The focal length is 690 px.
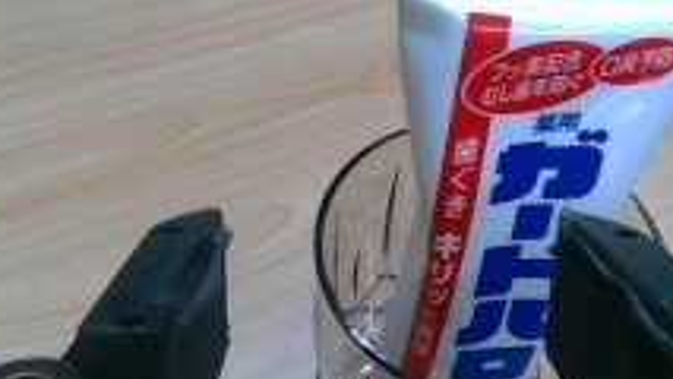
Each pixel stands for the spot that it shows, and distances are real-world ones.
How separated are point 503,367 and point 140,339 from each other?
0.342 feet

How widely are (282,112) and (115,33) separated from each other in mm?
103

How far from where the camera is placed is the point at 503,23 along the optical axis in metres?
0.114

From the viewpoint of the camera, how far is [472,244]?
13.4 centimetres

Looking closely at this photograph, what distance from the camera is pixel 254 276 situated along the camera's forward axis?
0.260 m

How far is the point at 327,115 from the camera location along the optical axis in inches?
12.51

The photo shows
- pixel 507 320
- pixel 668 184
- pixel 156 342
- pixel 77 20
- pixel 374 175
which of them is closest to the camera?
pixel 156 342

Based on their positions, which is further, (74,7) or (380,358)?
(74,7)

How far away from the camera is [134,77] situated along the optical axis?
329 millimetres

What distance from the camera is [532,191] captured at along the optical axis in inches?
5.12

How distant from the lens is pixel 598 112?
12.3cm

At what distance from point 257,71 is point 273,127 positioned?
4.0 centimetres

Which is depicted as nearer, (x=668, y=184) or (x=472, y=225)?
(x=472, y=225)

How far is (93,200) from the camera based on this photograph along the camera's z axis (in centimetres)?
28.0

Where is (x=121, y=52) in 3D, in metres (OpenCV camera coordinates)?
(-0.106, -0.068, 0.341)

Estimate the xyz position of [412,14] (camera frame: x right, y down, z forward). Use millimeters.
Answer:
(13, -29, 116)

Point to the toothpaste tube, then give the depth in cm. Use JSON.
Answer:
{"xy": [535, 178], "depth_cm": 12.9}

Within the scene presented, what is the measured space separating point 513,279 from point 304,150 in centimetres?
17.6
